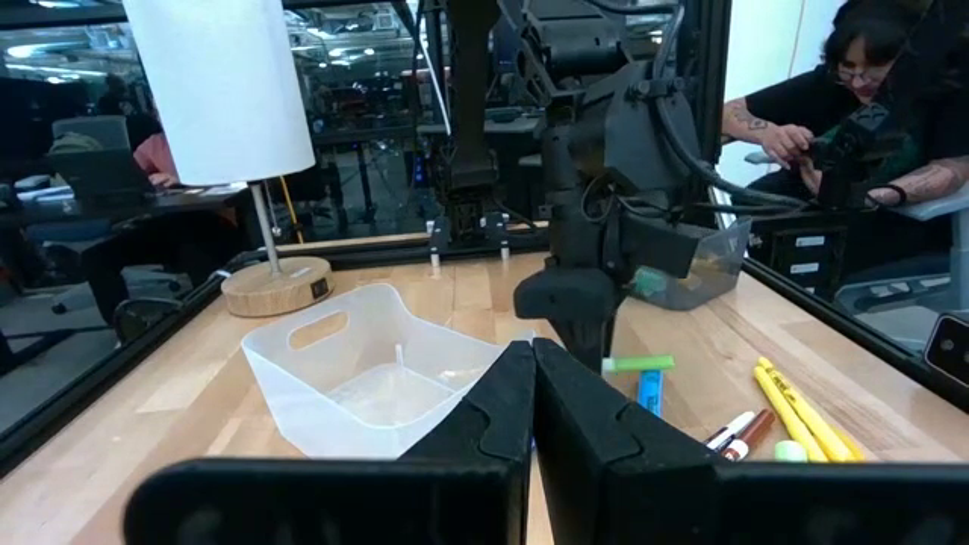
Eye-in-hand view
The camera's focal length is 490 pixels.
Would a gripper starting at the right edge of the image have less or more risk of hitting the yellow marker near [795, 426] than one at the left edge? More.
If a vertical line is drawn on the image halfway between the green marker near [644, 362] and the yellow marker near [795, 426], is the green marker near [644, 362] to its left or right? Left.
